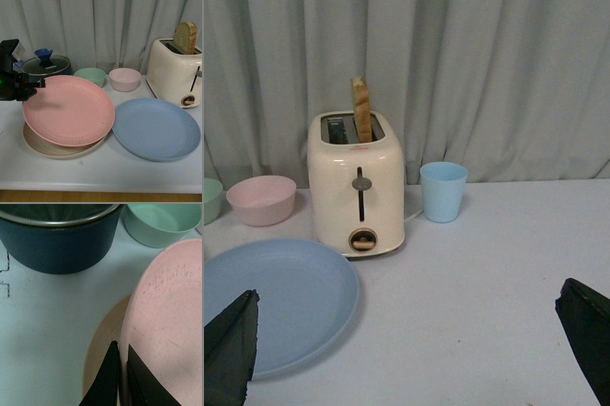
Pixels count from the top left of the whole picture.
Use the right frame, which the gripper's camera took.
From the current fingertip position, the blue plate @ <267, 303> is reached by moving 13.0 centimetres to the left, 26.3 centimetres down and 26.3 centimetres forward.
